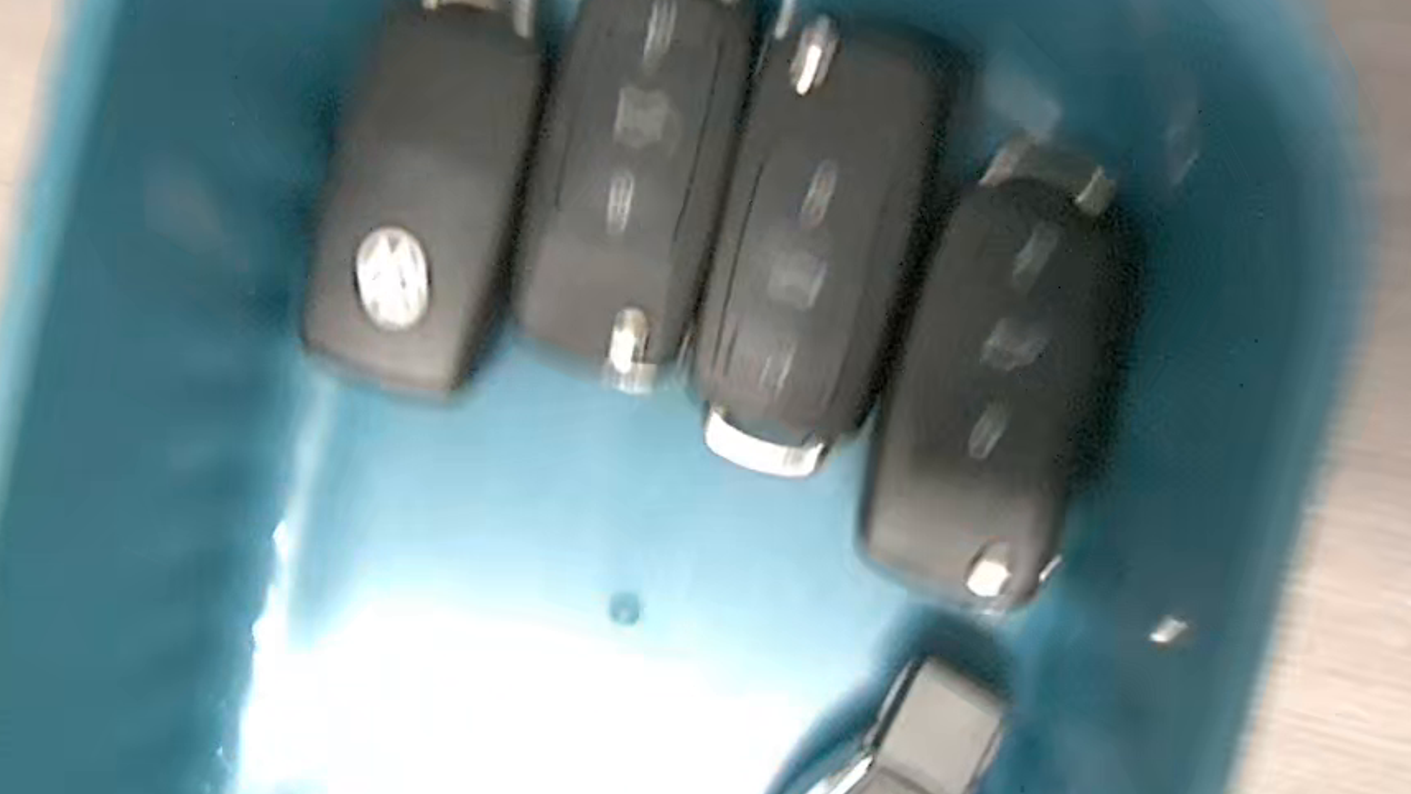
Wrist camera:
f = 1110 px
Could a parallel gripper set to 0.02 metres close around the silver-edged car key at 819,238? Yes or no? no
